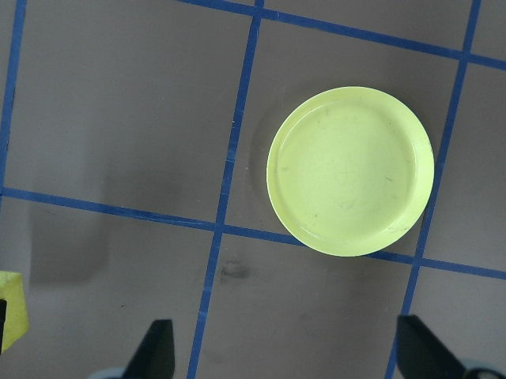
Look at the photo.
[request] Does the yellow plate surpass 8 centimetres in width? Reply YES or NO.
[reply] YES.
